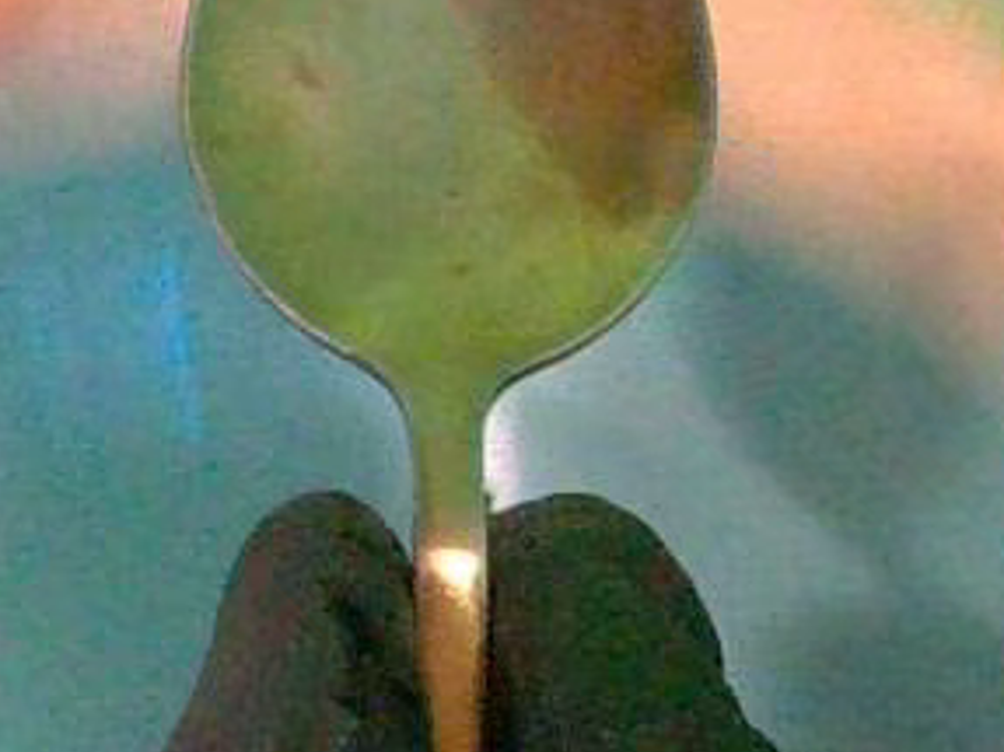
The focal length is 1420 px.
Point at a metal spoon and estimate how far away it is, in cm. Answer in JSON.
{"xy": [453, 15], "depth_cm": 11.5}
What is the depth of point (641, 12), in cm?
11.8
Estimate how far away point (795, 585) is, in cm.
14.5
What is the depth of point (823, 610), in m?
0.143
